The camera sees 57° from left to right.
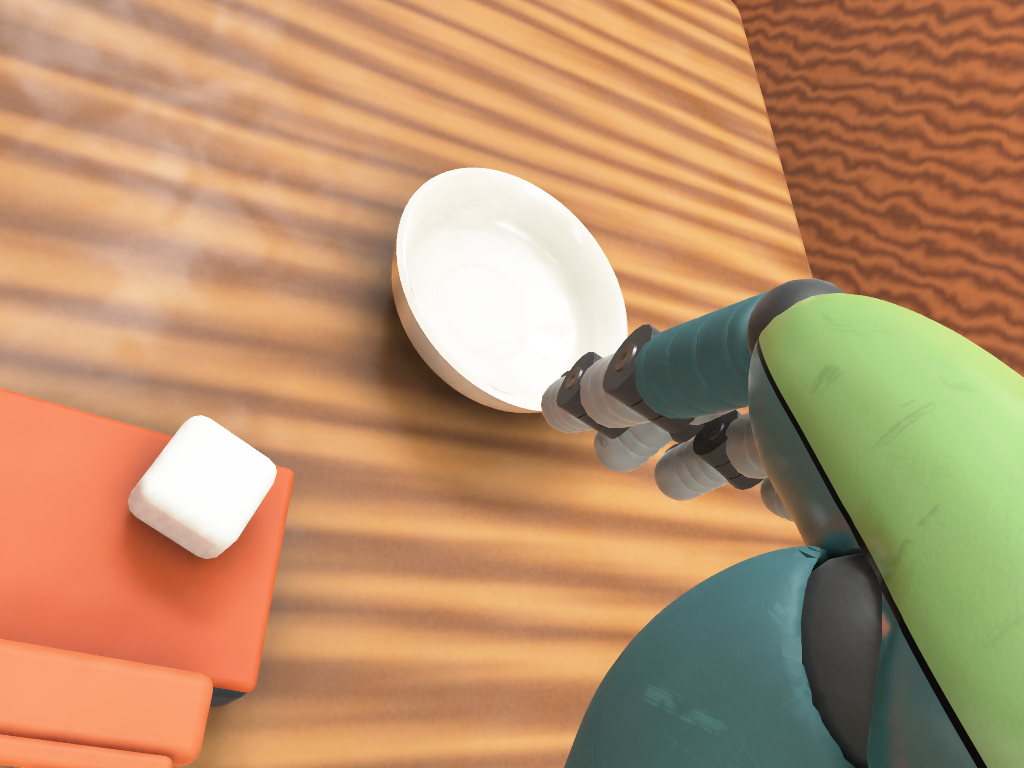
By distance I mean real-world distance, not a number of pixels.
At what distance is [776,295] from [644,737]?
7.0 centimetres

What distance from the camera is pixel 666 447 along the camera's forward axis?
43.9cm

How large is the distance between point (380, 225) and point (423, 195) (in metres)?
0.035

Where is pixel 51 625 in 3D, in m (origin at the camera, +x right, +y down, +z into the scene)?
(-0.117, 0.062, 0.241)

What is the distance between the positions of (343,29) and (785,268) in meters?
0.282

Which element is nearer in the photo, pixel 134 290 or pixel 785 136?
pixel 134 290

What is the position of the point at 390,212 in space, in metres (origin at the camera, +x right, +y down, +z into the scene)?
(-0.052, -0.073, 0.404)

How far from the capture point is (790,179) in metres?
0.881

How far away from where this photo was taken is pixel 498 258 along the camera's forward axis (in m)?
0.415

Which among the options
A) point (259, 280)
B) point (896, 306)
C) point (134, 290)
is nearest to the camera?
point (896, 306)

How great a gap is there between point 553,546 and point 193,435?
0.551 ft

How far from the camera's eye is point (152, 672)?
0.764 feet

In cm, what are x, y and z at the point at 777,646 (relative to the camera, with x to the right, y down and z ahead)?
(2.6, 2.6, 9.3)

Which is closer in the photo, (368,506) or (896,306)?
(896,306)

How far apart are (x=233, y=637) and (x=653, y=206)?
0.332m

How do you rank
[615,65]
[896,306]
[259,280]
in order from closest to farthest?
1. [896,306]
2. [259,280]
3. [615,65]

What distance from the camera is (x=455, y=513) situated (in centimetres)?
36.1

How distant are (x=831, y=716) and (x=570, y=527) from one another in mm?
299

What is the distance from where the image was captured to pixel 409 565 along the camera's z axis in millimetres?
342

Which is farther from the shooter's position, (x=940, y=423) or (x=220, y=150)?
(x=220, y=150)

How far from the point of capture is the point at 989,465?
0.302 feet

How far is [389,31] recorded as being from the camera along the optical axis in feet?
1.474

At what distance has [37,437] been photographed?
0.258 metres
